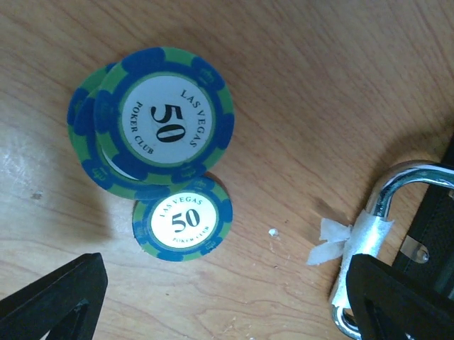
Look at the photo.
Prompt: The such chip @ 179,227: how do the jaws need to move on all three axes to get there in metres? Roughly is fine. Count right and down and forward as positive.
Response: (-0.02, 0.00, 0.02)

